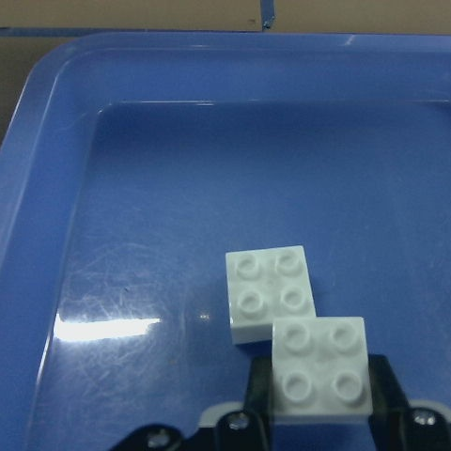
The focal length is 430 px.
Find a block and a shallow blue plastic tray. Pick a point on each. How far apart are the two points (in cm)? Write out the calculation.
Block: pixel (320, 381), depth ≈ 13.9 cm
Shallow blue plastic tray: pixel (421, 160), depth ≈ 23.7 cm
Offset across the image ≈ 10.5 cm
Depth offset = 23.7 - 13.9 = 9.8 cm
Distance = sqrt(offset across the image^2 + depth offset^2) = sqrt(10.5^2 + 9.8^2) = 14.4 cm
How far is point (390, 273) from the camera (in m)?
0.20
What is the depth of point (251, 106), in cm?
25.2
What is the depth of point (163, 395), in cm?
16.1
